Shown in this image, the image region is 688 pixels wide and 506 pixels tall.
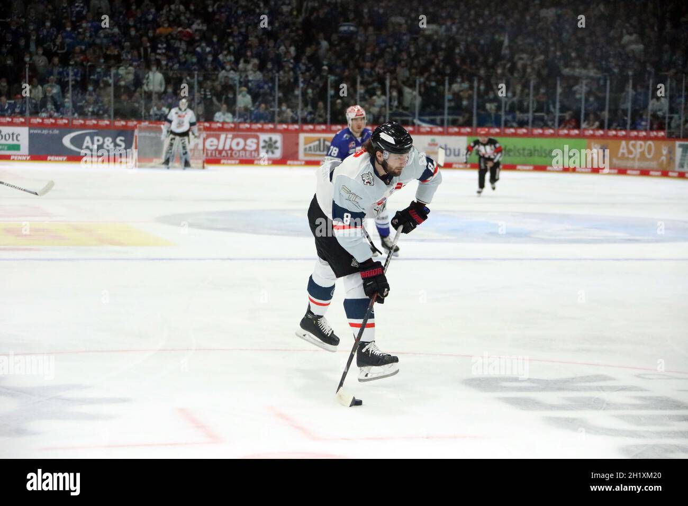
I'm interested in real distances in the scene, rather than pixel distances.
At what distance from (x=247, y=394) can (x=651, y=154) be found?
76.3ft

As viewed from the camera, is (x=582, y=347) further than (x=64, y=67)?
No

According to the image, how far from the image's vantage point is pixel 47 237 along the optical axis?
34.3 ft

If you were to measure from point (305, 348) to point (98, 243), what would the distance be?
5.10 meters

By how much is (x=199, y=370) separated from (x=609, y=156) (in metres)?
23.5

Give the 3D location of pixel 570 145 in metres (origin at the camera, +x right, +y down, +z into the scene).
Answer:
(6.54, -3.10, 27.06)

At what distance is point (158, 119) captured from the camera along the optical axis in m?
24.7

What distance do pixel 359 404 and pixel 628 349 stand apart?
82.3 inches

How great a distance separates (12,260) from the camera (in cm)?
880

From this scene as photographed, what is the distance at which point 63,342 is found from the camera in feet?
18.4

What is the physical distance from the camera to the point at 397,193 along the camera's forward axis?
59.2ft

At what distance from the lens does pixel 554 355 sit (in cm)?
555

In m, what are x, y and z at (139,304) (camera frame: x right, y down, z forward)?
(-1.50, 0.37, 6.87)

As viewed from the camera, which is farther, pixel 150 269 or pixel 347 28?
pixel 347 28

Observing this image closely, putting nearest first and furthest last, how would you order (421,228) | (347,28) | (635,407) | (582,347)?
1. (635,407)
2. (582,347)
3. (421,228)
4. (347,28)

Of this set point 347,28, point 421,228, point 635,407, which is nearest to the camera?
point 635,407

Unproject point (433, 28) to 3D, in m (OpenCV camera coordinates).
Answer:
(3.02, -7.62, 31.77)

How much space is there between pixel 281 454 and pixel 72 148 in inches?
894

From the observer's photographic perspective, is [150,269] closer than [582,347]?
No

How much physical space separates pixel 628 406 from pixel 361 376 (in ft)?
4.37

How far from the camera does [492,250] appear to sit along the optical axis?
411 inches

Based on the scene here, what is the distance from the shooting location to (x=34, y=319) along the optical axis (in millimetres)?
6215

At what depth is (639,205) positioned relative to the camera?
1680 centimetres
